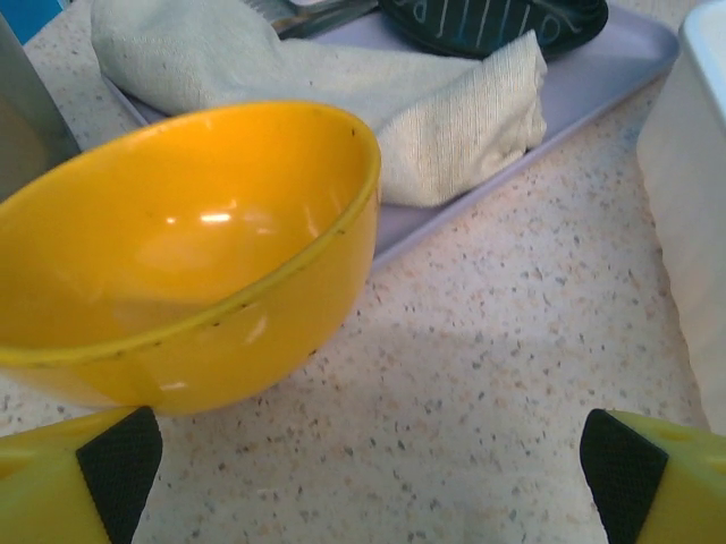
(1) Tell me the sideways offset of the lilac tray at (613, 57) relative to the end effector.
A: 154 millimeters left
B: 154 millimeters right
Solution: B
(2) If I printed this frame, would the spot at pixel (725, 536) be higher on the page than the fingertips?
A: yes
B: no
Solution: B
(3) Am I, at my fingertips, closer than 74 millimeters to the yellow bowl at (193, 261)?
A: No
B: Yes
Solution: A
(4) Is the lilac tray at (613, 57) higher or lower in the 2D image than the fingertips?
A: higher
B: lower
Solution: A
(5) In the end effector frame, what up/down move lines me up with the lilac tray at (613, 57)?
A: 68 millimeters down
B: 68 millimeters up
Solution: B
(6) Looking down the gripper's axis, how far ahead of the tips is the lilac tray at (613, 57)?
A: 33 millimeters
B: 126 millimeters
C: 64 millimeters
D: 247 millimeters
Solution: D
